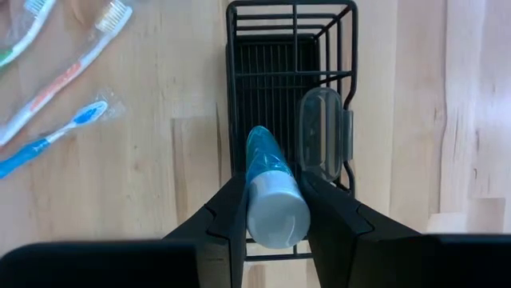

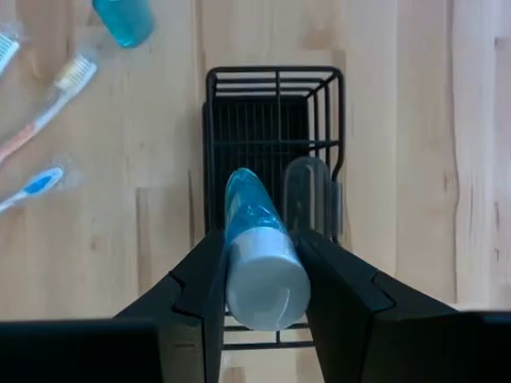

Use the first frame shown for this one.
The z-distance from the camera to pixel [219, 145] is 0.25 metres.
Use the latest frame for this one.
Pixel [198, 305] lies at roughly 0.06 metres from the camera.
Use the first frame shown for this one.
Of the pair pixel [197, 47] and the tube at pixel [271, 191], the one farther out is pixel [197, 47].
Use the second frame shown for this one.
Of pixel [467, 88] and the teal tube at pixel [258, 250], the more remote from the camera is pixel [467, 88].
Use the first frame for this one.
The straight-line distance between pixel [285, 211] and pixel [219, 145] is 0.17 metres.
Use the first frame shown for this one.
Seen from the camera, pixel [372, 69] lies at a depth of 0.25 metres.
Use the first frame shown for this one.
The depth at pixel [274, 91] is 0.24 metres.
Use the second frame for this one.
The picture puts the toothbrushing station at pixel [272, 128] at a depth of 0.28 metres.
